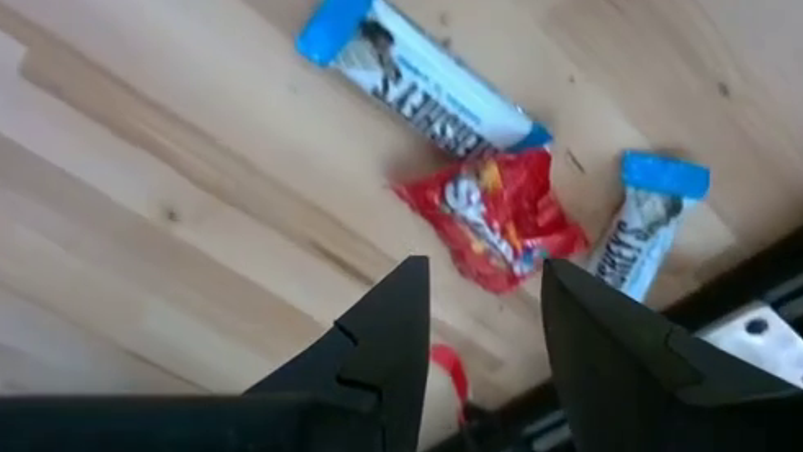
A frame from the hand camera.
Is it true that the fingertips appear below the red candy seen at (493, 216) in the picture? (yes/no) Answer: Yes
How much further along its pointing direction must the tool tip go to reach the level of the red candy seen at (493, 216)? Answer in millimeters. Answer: 92 millimeters
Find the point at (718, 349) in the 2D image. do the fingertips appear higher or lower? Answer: Higher
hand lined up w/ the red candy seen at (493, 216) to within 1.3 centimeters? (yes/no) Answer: No
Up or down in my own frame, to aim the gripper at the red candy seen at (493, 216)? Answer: Down
